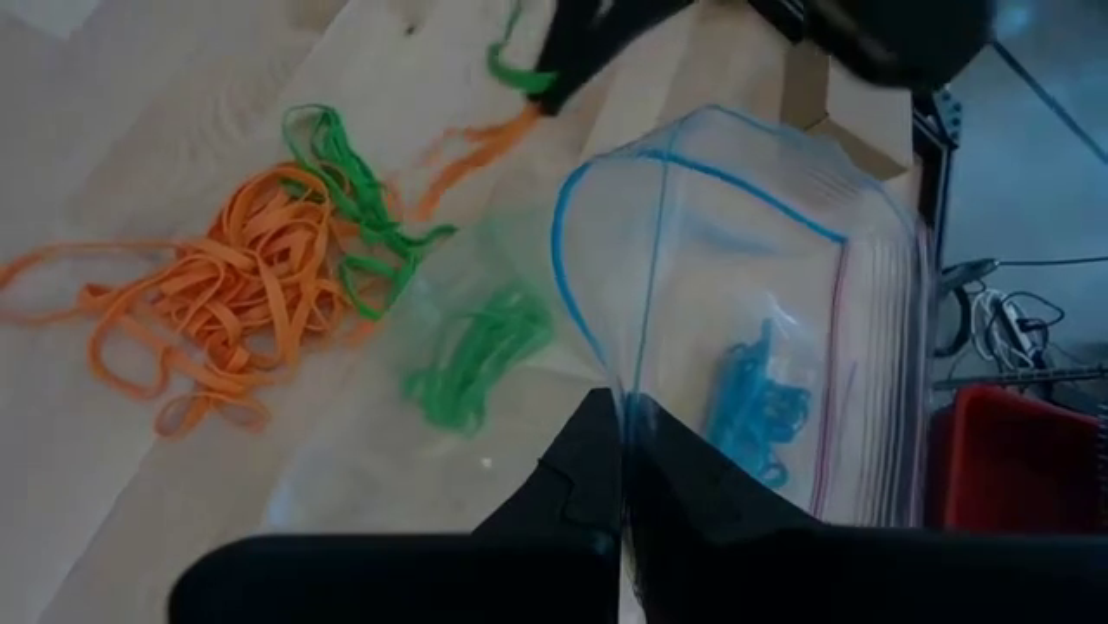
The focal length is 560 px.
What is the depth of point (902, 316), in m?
0.52
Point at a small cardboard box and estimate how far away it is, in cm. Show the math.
Location: (852, 111)
Endpoints: (784, 80), (910, 144)
Span in pixels = √((910 − 784)² + (144 − 80)²) = 141 px
Actual span ≈ 12.5 cm
Distance = focal length × actual span / span in pixels = 560 × 12.5 / 141 = 49.6 cm
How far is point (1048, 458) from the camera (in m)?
1.26
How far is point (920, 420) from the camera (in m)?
0.48
